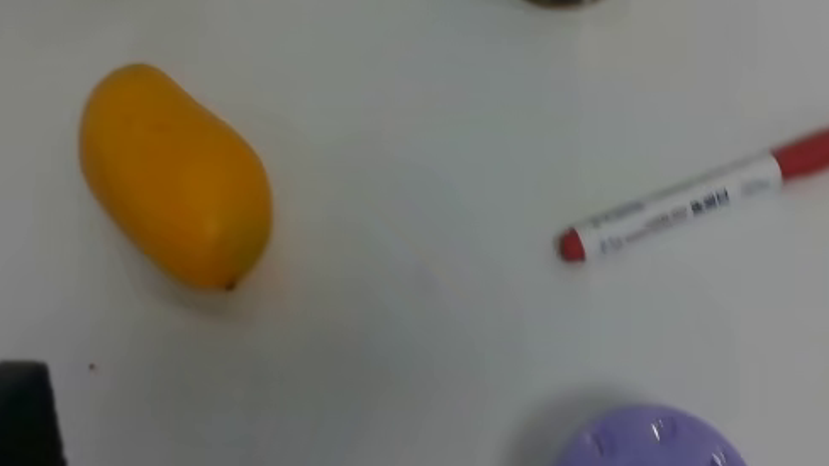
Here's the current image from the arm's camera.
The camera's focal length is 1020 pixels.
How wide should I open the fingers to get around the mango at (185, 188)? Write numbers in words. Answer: Six centimetres
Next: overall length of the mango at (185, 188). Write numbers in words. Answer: Eleven centimetres
